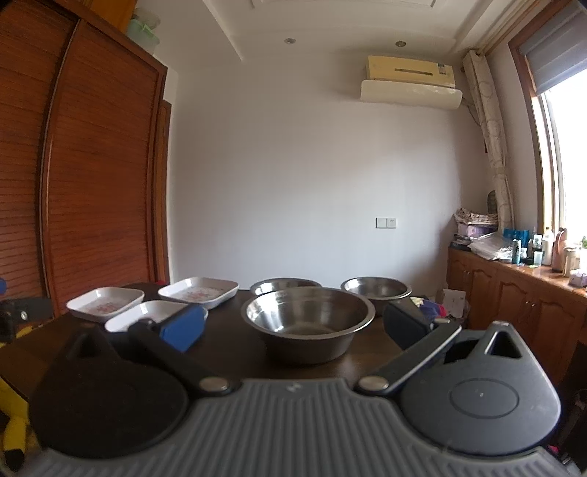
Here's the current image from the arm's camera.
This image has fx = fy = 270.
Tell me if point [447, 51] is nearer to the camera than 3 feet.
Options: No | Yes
No
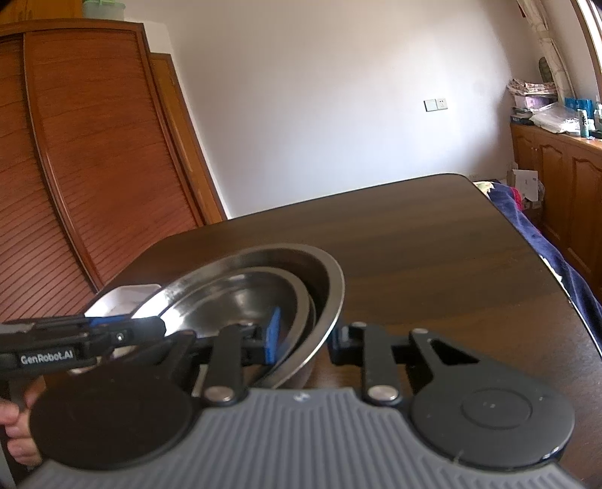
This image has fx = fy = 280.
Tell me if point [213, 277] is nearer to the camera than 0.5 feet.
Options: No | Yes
No
